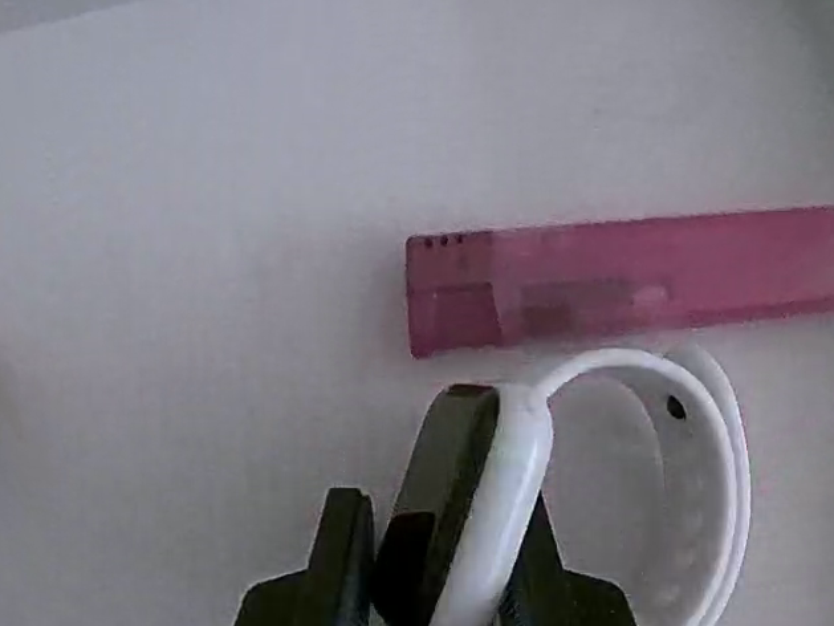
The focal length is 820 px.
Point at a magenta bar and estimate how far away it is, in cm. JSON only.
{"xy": [610, 276], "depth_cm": 13.1}
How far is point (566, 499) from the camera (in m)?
0.131
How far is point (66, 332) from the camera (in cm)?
14.2
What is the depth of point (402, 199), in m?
0.146
